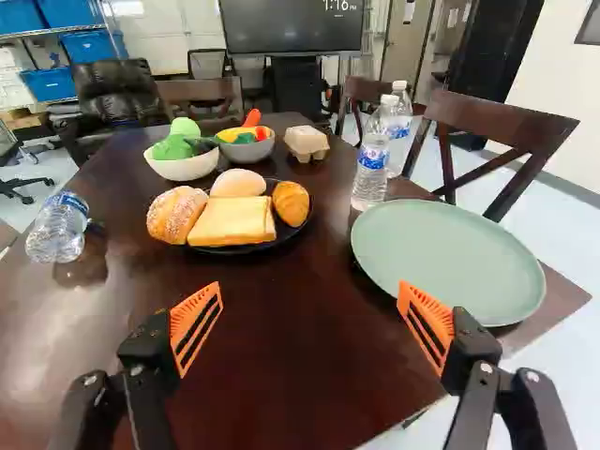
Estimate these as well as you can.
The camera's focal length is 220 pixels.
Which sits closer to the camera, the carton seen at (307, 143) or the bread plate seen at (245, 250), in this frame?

the bread plate

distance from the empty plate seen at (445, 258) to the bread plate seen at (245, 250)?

about 29.1 centimeters

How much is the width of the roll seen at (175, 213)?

about 6.7 centimeters

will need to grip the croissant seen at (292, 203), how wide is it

about 7.6 centimeters

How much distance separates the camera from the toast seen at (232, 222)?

about 34.3 centimeters

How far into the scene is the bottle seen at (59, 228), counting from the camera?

about 31.3 centimeters

